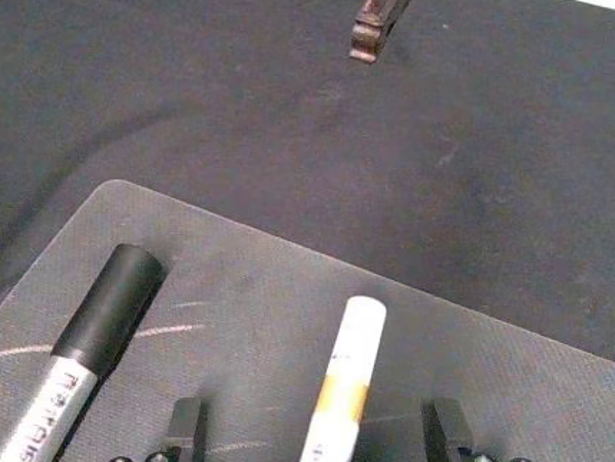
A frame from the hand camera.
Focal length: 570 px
The unlifted marker located at (340, 373) lies at roughly 18.1 centimeters from the camera.
In this image, the depth of the point at (346, 336) is roughly 19.0 centimeters.
The distance between the camera and the point at (217, 73) comes out to 28.3 centimeters.
The range from the camera to the point at (592, 423) is 18.7 centimeters.
From the camera's viewpoint, the farther of the point at (493, 132) and the point at (452, 356) is the point at (493, 132).
The z-distance from the camera to the point at (357, 274) is 21.8 centimeters.
